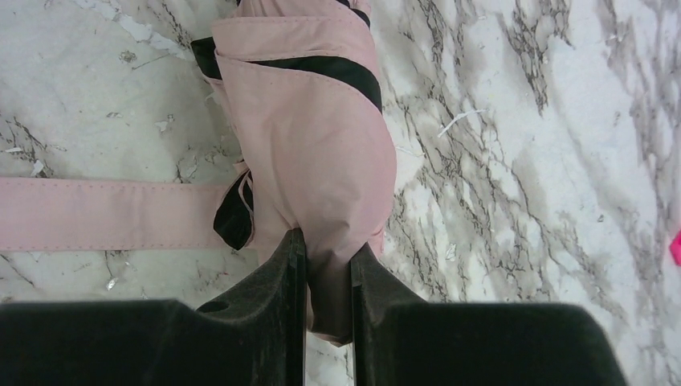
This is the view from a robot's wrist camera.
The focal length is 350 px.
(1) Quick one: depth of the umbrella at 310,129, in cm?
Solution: 12.3 centimetres
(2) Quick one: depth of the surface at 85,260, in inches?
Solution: 5.8 inches
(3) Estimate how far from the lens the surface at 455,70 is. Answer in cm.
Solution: 21.1 centimetres
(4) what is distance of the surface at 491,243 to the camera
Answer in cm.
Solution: 23.0 centimetres
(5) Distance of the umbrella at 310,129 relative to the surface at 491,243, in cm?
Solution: 16.3 centimetres
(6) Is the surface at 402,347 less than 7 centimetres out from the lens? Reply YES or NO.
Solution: YES
